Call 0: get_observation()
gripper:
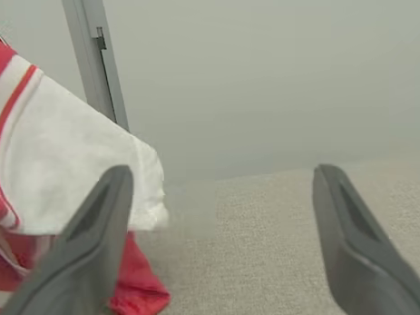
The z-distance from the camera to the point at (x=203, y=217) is 401 mm.
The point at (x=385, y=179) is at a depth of 431 mm.
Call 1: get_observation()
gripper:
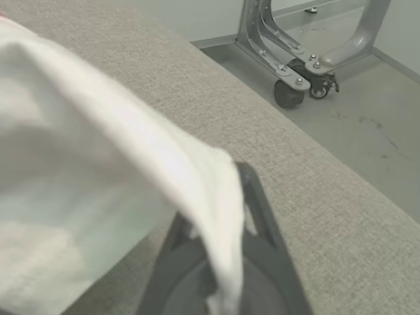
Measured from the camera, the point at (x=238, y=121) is 202 mm away.
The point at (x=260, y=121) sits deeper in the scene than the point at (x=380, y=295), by 52 mm.
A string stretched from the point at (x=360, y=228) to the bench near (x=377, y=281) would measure 20 mm.
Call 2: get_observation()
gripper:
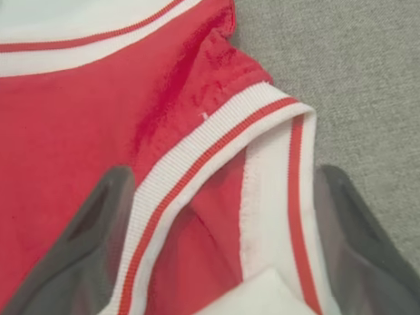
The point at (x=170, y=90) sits 152 mm from the camera.
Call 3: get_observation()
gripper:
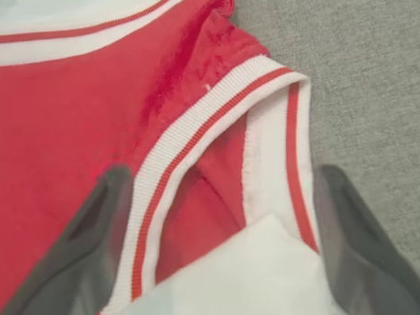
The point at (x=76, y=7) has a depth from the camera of 205 mm.
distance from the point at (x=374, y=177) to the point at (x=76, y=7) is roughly 153 mm
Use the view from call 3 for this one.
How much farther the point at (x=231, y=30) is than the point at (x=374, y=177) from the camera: 29 mm.
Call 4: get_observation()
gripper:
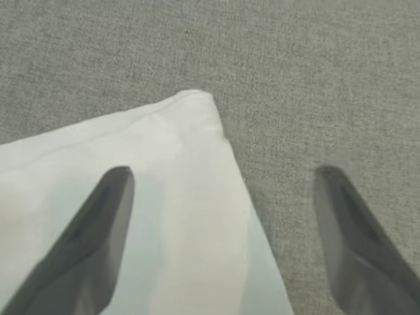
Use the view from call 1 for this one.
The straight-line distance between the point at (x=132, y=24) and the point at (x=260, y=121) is 109 mm.
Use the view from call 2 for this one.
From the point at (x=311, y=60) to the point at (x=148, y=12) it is 71 mm.
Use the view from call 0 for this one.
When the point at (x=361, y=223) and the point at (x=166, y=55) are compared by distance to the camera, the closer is the point at (x=361, y=223).
